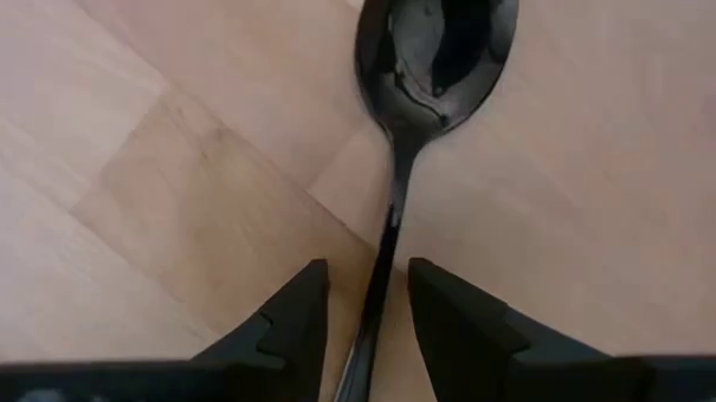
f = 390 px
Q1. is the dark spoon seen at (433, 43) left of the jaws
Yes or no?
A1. no

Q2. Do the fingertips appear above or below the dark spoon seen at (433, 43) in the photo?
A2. below

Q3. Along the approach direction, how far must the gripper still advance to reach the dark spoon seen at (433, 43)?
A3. around 0.5 inches

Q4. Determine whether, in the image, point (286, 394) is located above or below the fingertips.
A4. below

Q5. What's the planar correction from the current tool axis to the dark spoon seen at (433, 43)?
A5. right 0.6 inches, up 2.4 inches

